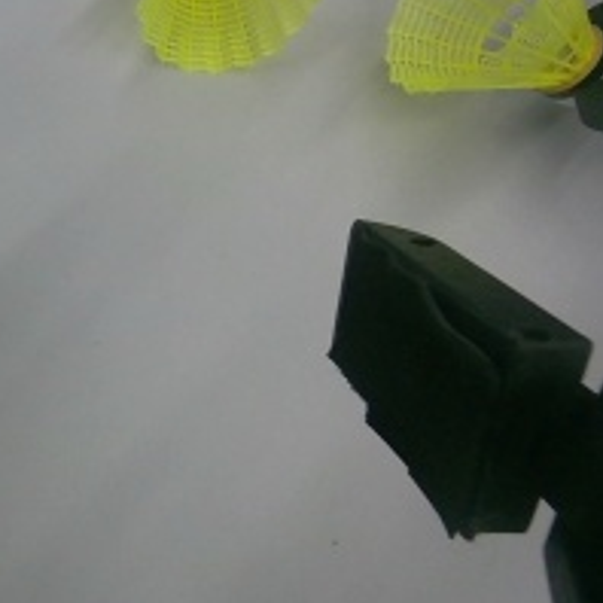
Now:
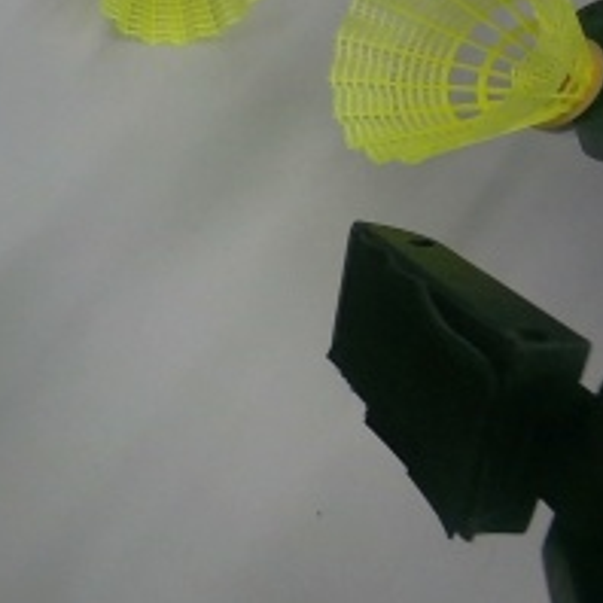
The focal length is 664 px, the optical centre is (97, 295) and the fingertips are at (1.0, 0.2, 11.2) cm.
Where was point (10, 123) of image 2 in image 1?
[41, 139]
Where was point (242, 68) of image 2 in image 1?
[274, 96]
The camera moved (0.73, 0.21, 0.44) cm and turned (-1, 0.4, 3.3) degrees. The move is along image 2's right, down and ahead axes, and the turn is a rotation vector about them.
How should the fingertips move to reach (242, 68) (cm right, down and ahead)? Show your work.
In image 1: (274, 96)
Lens distortion: small
With the camera's turn undone = (274, 96) rotated by (1, -0.4, -3.3) degrees = (258, 74)
Parallax in x = 258 - 242 = 16 px
Pixels from centre = 258 - 97 = 161 px
Depth = (focal length * move right - pixels from centre * move ahead) / parallax = (664 * 0.73 - 161 * 0.44) / 16 = (484.72 - 70.84) / 16 = 413.88 / 16 = 25.9 cm
Right of the camera = (x - centre x) * depth / focal length = (242 - 97) * 25.9 / 664 = 5.7 cm
Down from the camera = (y - centre y) * depth / focal length = (68 - 295) * 25.9 / 664 = -8.9 cm
From the fingertips = (right, down, depth) - fingertips = (5.7, -8.9, 25.9) - (1.0, 0.2, 11.2) = (4.7, -9.1, 14.7) cm
Between the fingers? no
